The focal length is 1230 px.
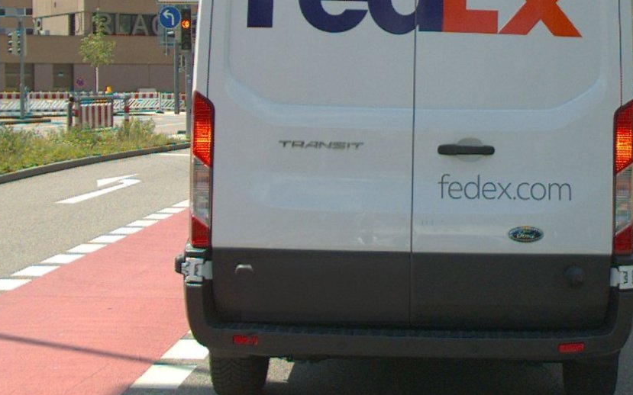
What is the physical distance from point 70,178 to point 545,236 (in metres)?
15.8

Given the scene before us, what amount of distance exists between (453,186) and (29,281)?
5.59m

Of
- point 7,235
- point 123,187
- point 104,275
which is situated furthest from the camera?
point 123,187

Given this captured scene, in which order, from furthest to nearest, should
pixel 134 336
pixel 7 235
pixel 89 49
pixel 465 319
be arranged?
1. pixel 89 49
2. pixel 7 235
3. pixel 134 336
4. pixel 465 319

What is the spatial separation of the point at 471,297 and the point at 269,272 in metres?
0.84

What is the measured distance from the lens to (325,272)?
17.2ft

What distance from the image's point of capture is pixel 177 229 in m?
13.4

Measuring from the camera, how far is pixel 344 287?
202 inches

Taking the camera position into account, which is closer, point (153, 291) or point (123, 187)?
point (153, 291)

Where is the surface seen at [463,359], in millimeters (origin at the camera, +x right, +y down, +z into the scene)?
(609, 641, 5140)

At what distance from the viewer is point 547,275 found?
16.6 feet

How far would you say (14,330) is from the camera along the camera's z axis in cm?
823

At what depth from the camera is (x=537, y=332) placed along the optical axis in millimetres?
5071

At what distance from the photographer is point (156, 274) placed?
10.3 meters

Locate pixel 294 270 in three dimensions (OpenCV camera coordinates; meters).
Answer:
(-0.09, 0.29, 5.22)

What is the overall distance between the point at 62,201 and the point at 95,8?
66918 millimetres

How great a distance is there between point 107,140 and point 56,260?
53.6 feet

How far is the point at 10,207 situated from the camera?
1559 cm

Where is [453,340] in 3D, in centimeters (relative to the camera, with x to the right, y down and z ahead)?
(56, 56, 508)

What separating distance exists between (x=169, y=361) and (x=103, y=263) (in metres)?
3.98

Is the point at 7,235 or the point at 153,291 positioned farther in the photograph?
the point at 7,235

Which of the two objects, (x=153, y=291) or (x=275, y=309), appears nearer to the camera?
(x=275, y=309)

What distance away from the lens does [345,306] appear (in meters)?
5.17
